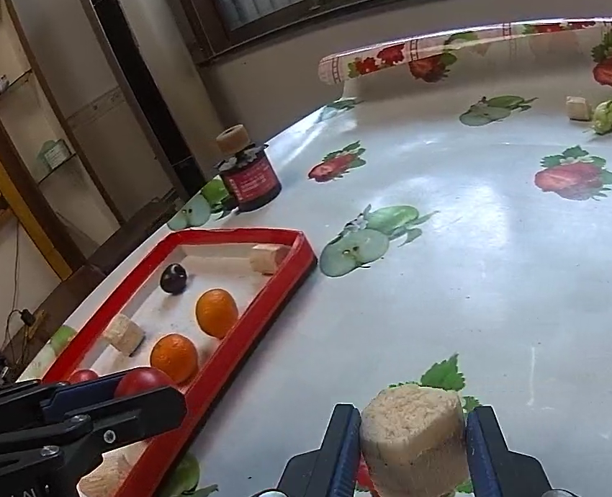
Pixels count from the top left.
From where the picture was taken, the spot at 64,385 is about 18 cm away.
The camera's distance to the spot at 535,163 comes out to 34 cm.
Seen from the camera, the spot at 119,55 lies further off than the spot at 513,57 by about 125 cm.
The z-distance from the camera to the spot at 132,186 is 222 cm.
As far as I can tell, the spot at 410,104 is 58 cm from the camera.
